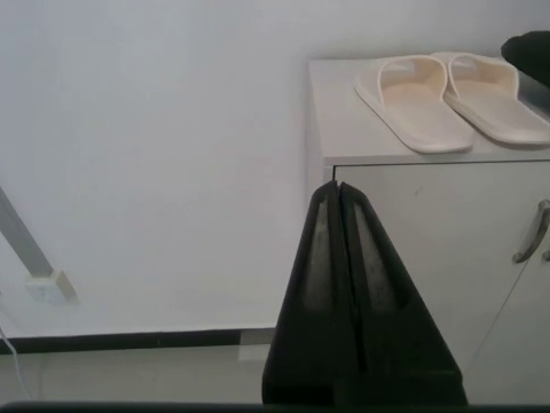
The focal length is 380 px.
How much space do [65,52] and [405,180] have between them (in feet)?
1.50

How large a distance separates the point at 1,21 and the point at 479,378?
0.82m

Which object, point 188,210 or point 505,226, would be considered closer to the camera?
point 505,226

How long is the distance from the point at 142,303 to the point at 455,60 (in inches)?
28.17

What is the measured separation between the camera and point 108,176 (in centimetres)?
60.9

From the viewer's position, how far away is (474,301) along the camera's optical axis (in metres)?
0.43

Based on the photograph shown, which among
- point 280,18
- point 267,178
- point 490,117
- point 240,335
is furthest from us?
point 240,335

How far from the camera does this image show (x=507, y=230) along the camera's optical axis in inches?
13.90

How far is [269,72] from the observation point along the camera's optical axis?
1.693 ft

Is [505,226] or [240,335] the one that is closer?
[505,226]

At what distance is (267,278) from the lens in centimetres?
75.0

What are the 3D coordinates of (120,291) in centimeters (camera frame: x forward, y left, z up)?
(77.0, 30.4, -17.0)

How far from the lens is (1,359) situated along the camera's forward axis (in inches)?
34.62

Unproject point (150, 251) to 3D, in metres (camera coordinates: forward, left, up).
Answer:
(0.707, 0.225, -0.083)

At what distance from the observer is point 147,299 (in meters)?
0.79

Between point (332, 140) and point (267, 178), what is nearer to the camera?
point (332, 140)

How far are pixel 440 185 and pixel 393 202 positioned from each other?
43 millimetres

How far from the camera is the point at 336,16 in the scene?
47.8 cm

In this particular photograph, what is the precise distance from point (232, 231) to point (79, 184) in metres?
0.25

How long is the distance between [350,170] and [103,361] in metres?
0.81

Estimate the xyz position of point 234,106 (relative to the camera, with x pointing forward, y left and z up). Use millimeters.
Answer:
(543, 57, 143)

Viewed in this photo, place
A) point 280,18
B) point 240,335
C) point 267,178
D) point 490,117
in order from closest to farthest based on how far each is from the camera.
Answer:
1. point 490,117
2. point 280,18
3. point 267,178
4. point 240,335

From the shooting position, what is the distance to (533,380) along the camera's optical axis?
0.57m
